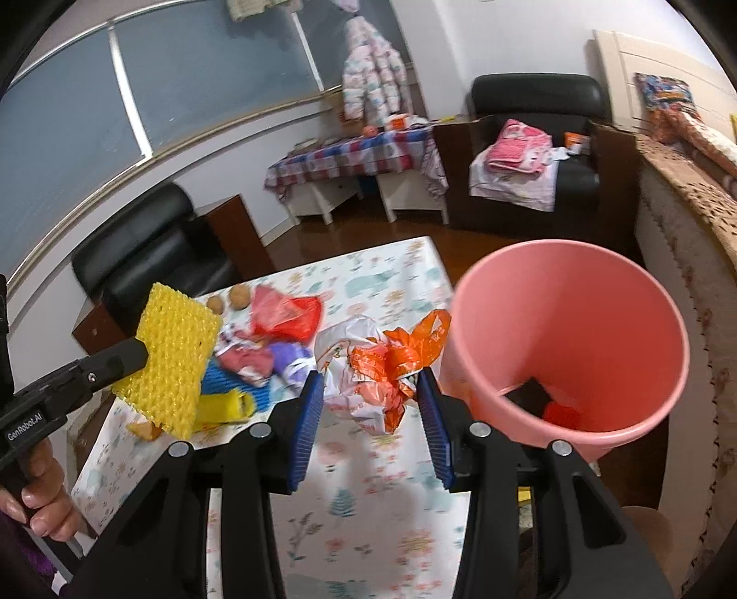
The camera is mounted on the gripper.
Prompt: Does the camera see pixel (457,220) from a shorter distance than pixel (380,464)? (yes/no)
Response: No

Prompt: depth check: pixel (270,240) vs pixel (385,167), which is farther
Response: pixel (270,240)

Prompt: I wonder if pixel (579,359) is further away from the camera than pixel (397,77). (yes/no)
Response: No

Prompt: Depth estimate for pixel (521,268), please. Report lengths in meters.
Response: 0.27

Prompt: I need the actual distance from pixel (579,359) to pixel (397,77), not the on-screen one. Report lengths in meters.
Response: 1.71

